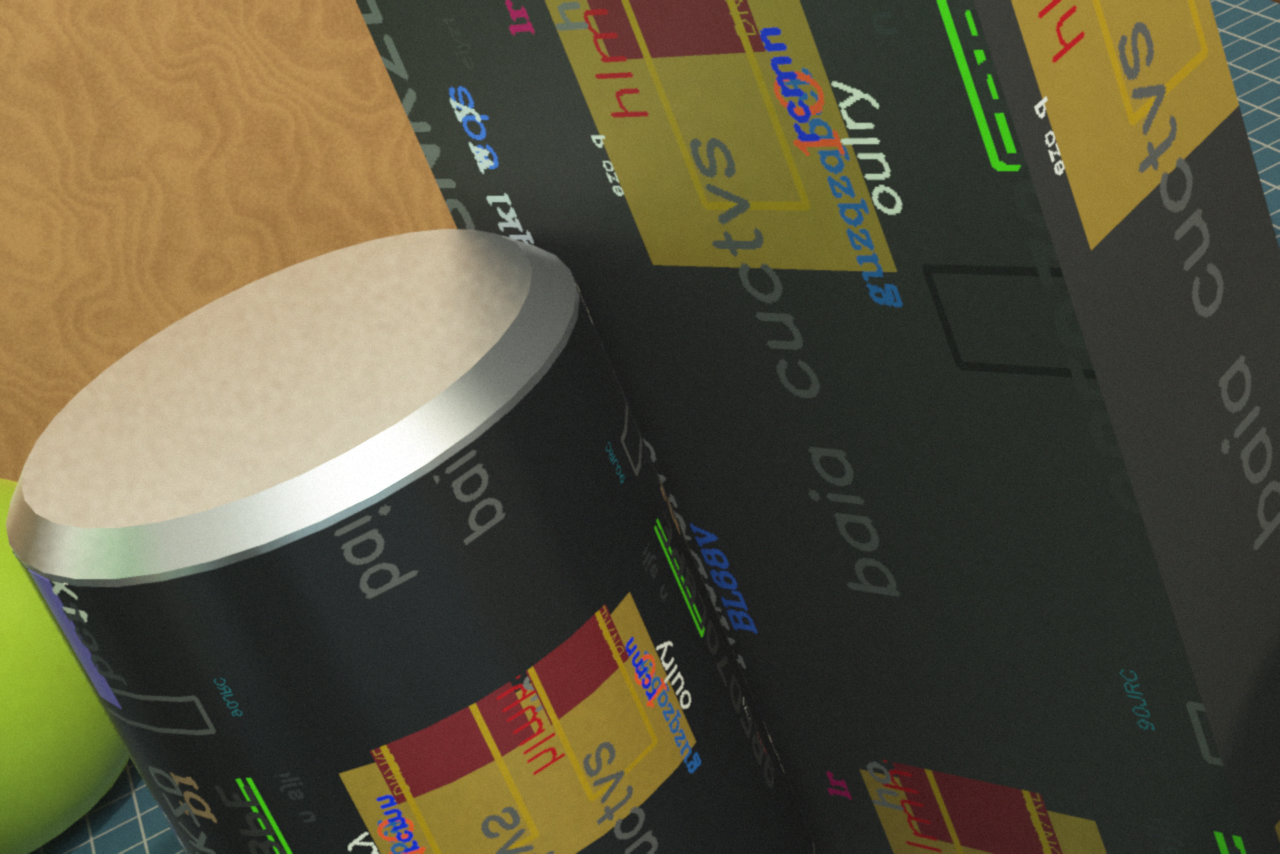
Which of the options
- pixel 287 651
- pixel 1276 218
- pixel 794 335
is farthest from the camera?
pixel 1276 218

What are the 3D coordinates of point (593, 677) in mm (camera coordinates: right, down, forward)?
(-5, 29, 280)

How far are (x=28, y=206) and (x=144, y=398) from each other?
605 mm

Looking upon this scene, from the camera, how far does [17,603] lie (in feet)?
1.344

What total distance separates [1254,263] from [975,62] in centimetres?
5.3

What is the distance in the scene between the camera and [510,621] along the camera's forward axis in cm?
27.2

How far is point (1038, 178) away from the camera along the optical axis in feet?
0.816

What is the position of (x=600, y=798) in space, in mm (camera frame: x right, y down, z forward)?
(-5, 43, 283)

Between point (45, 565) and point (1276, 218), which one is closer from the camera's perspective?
point (45, 565)

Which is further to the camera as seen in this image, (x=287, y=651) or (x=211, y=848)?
(x=211, y=848)

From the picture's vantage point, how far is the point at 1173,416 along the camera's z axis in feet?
0.882

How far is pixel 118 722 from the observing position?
0.287 metres

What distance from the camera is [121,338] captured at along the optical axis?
903 millimetres

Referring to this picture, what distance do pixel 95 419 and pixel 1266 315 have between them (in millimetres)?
140

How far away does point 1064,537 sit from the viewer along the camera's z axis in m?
0.276

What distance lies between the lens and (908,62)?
0.250 m

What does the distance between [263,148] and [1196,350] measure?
0.662 metres

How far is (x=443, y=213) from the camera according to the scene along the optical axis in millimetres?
925

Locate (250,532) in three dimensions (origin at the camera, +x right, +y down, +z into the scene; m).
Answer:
(-0.042, 0.011, 0.260)

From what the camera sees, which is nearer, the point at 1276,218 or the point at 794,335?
the point at 794,335

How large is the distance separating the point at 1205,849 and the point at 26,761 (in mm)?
207

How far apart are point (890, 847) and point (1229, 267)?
10.3 centimetres

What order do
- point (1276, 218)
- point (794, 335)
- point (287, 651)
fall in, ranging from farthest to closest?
point (1276, 218), point (794, 335), point (287, 651)
